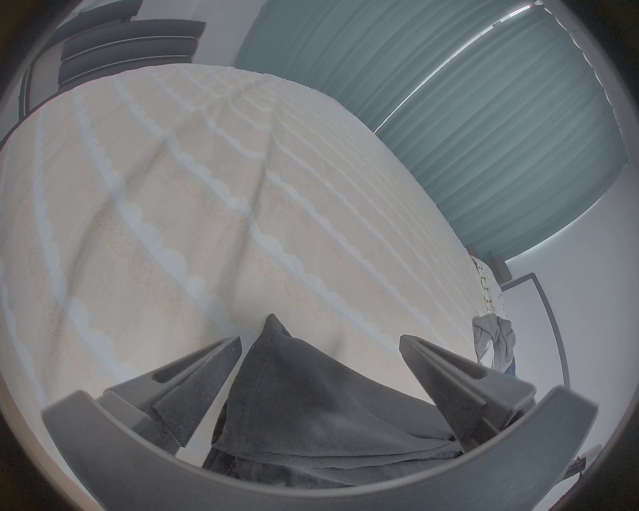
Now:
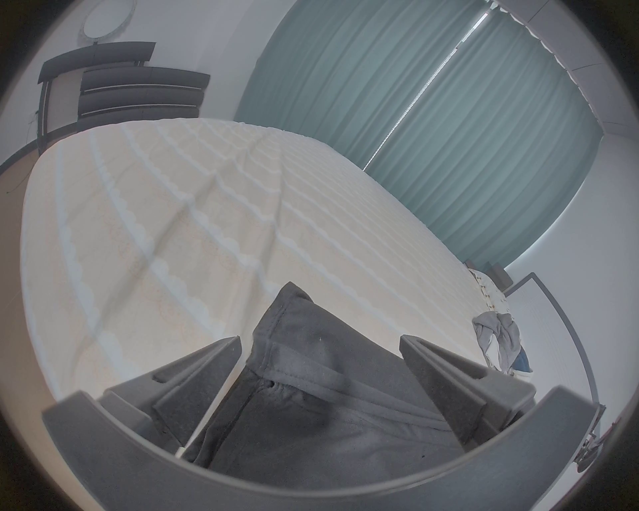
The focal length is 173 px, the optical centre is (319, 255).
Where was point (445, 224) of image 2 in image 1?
[454, 204]
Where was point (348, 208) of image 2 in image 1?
[359, 181]
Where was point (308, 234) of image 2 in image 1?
[303, 223]
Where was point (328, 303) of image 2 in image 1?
[325, 335]
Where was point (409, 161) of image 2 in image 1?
[426, 131]
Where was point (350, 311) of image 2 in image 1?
[352, 342]
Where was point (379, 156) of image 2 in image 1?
[393, 121]
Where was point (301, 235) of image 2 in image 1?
[293, 224]
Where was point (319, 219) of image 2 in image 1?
[321, 197]
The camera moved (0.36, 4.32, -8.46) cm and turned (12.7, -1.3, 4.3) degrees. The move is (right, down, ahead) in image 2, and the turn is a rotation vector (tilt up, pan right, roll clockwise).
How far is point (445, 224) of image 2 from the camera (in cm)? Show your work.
Match in image 1: (454, 204)
Lens distortion: too large to triangulate
Depth by eye ~ 130.7 cm
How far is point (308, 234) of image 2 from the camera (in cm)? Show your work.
Match in image 1: (303, 223)
Lens distortion: small
With the camera's turn undone = (303, 223) rotated by (-12.7, 1.3, -4.3) degrees = (306, 263)
Shift in y = 263 - 234 = 29 px
Pixels from centre = 263 - 255 = 8 px
Depth = (focal length * move down - pixels from centre * move ahead) / shift = (173 * 4.32 - 8 * (-8.46)) / 29 = (747.36 - (-67.68)) / 29 = 815.04 / 29 = 28.1 cm
